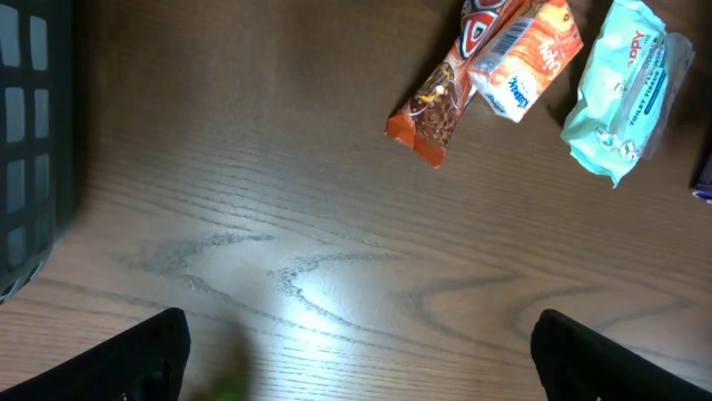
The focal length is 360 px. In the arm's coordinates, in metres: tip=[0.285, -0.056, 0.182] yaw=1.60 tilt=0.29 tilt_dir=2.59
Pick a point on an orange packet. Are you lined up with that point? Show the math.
Orange packet: pixel (530, 51)
Where the gripper would land: (318, 191)
Offset right in the picture ≈ 0.135 m
Offset up in the picture ≈ 0.099 m
Picture right, in the arm's axes = (cos(yaw), sin(yaw)) = (cos(1.60), sin(1.60)) = (-0.029, 1.000)
Picture up, in the arm's axes = (-sin(yaw), cos(yaw)) = (-1.000, -0.029)
Move = offset right · picture right + offset up · picture up = 0.135 · (-0.029, 1.000) + 0.099 · (-1.000, -0.029) = (-0.103, 0.132) m
Target = tip + move = (0.285, -0.056) + (-0.103, 0.132) = (0.182, 0.076) m
Distance to move = √((-0.103)² + 0.132²) = 0.167 m
Lined up (within 0.02 m)? 0.167 ≥ 0.02, so no
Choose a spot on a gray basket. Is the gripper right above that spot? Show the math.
Gray basket: pixel (36, 20)
Where the gripper would land: (318, 191)
Offset right in the picture ≈ -0.152 m
Offset up in the picture ≈ 0.104 m
Picture right, in the arm's axes = (cos(yaw), sin(yaw)) = (cos(1.60), sin(1.60)) = (-0.029, 1.000)
Picture up, in the arm's axes = (-sin(yaw), cos(yaw)) = (-1.000, -0.029)
Move = offset right · picture right + offset up · picture up = -0.152 · (-0.029, 1.000) + 0.104 · (-1.000, -0.029) = (-0.100, -0.155) m
Target = tip + move = (0.285, -0.056) + (-0.100, -0.155) = (0.185, -0.211) m
Distance to move = √((-0.100)² + (-0.155)²) = 0.184 m
Lined up (within 0.02 m)? 0.184 ≥ 0.02, so no
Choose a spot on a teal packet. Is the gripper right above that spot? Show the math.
Teal packet: pixel (641, 57)
Where the gripper would land: (318, 191)
Offset right in the picture ≈ 0.225 m
Offset up in the picture ≈ 0.099 m
Picture right, in the arm's axes = (cos(yaw), sin(yaw)) = (cos(1.60), sin(1.60)) = (-0.029, 1.000)
Picture up, in the arm's axes = (-sin(yaw), cos(yaw)) = (-1.000, -0.029)
Move = offset right · picture right + offset up · picture up = 0.225 · (-0.029, 1.000) + 0.099 · (-1.000, -0.029) = (-0.106, 0.222) m
Target = tip + move = (0.285, -0.056) + (-0.106, 0.222) = (0.179, 0.166) m
Distance to move = √((-0.106)² + 0.222²) = 0.246 m
Lined up (within 0.02 m)? 0.246 ≥ 0.02, so no
